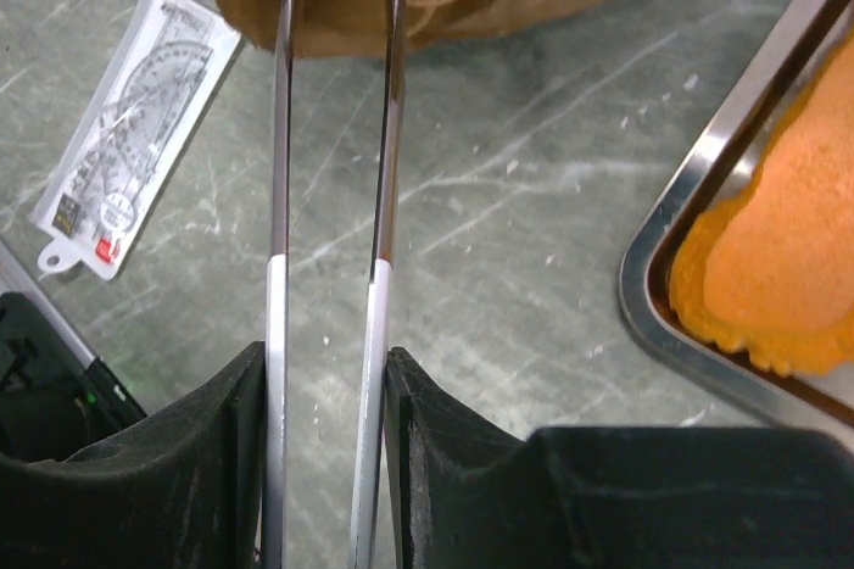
The photo places the orange-brown fake bread at a depth of 19.7cm.
With respect to the fingers, the orange-brown fake bread is located on the right.
The lateral correction needed for the tray near (813, 402) is to the right.
The gap from the gripper tips to the bag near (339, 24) is around 14.0cm.
The distance between the lens and the tray near (813, 402) is 21.0cm.
